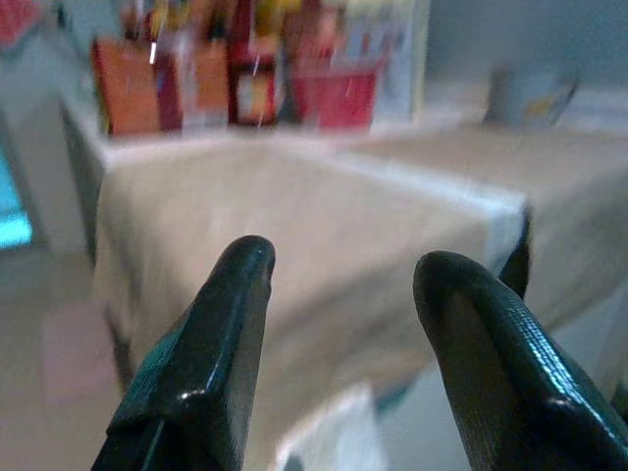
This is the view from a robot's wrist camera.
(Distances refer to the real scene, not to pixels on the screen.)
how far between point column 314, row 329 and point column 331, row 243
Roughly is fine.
Approximately 50 millimeters.
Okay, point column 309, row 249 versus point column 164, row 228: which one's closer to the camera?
Point column 309, row 249.
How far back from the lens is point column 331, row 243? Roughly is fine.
Approximately 221 millimeters.
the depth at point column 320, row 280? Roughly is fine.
Approximately 191 millimeters.
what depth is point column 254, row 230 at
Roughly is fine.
Approximately 238 millimeters.
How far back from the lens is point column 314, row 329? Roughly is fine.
Approximately 193 millimeters.
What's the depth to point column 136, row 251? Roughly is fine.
Approximately 261 millimeters.
